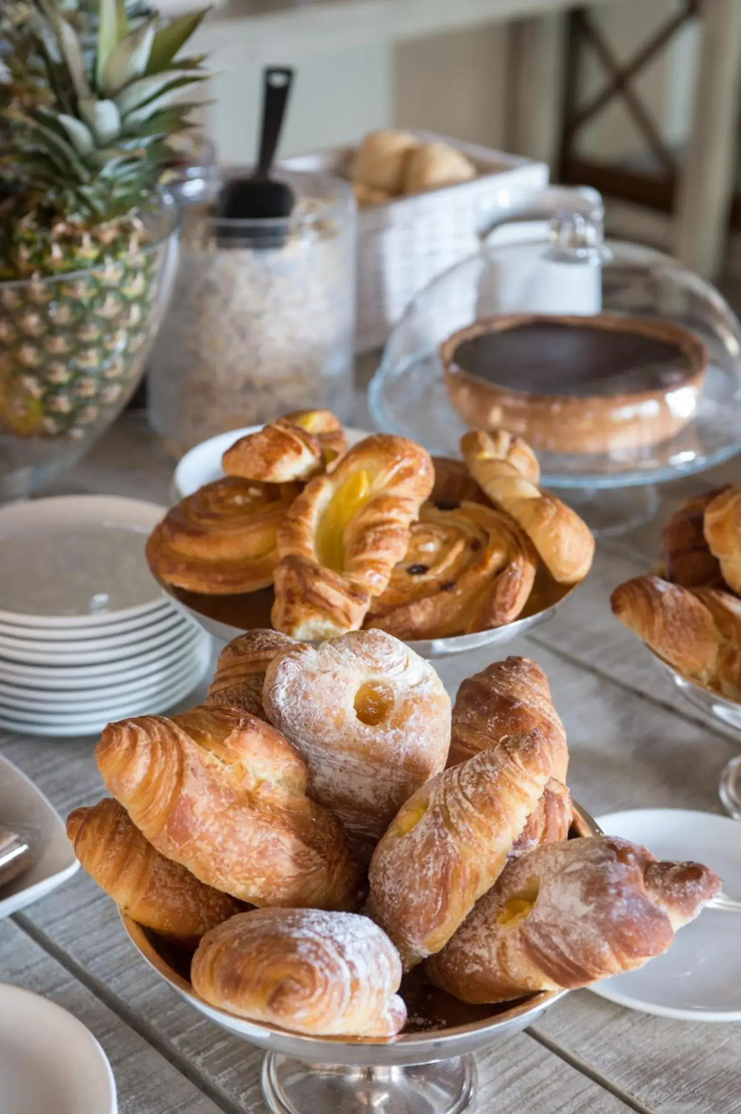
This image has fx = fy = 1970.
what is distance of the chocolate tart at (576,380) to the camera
approximately 155 centimetres
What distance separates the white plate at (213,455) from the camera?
approximately 148 centimetres
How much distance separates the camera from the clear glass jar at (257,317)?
approximately 162 centimetres
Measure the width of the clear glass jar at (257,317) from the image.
approximately 17 centimetres
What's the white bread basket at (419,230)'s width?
approximately 20 centimetres
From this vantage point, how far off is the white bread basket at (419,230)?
approximately 185 centimetres
